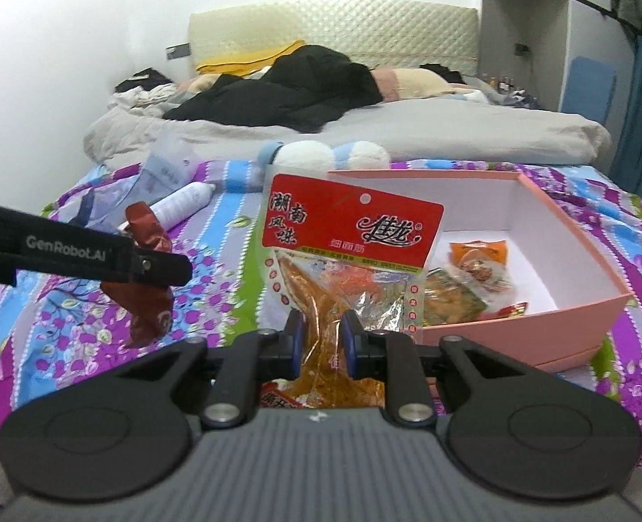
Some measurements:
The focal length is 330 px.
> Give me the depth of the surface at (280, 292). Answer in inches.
6.3in
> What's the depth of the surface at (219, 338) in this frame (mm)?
387mm
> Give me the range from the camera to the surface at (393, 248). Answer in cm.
17.5cm
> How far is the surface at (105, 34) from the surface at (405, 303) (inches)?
86.5in
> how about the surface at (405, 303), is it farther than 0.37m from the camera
no
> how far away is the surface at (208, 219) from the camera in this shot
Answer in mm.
610mm
